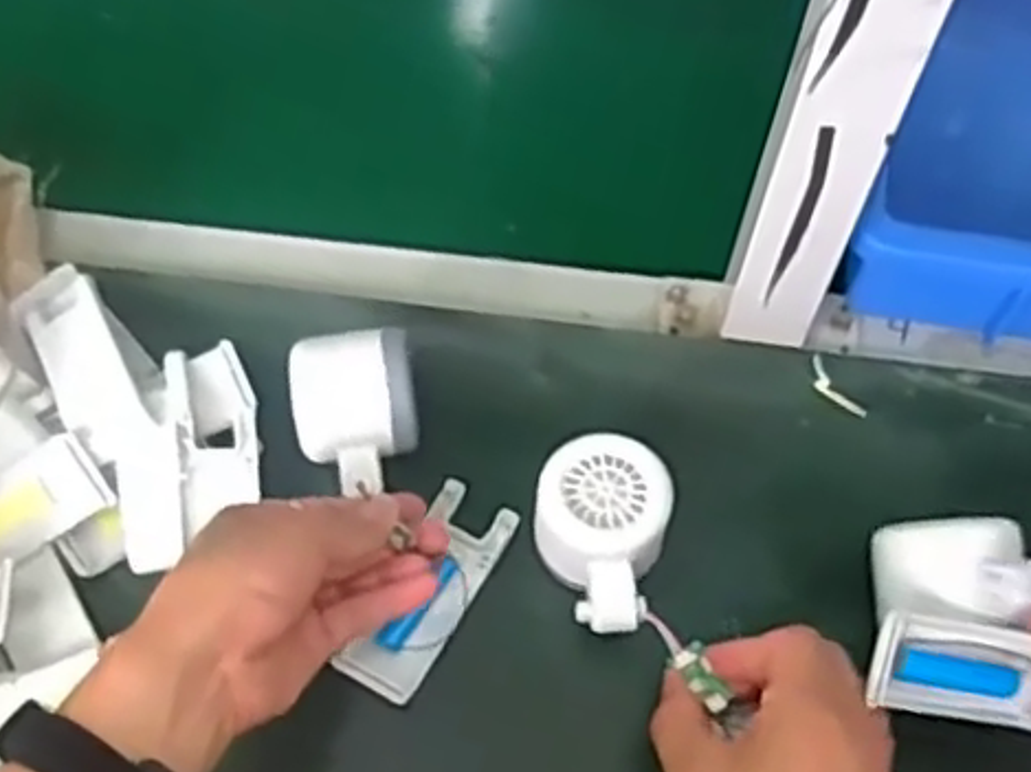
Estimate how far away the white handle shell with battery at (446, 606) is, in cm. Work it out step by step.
Opposite edges: (508, 508), (387, 702)
True size ~ 10.4 cm
Apparent size = sqrt((508 - 387)**2 + (702 - 508)**2) = 229 px
Focal length ~ 1220 px
Depth = focal length * true size / apparent size = 1220 * 10.4 / 229 = 55.4 cm
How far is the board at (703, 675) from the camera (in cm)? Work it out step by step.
Opposite edges: (681, 648), (727, 712)
True size ~ 3.4 cm
Apparent size = sqrt((727 - 681)**2 + (712 - 648)**2) = 79 px
Depth = focal length * true size / apparent size = 1220 * 3.4 / 79 = 52.5 cm
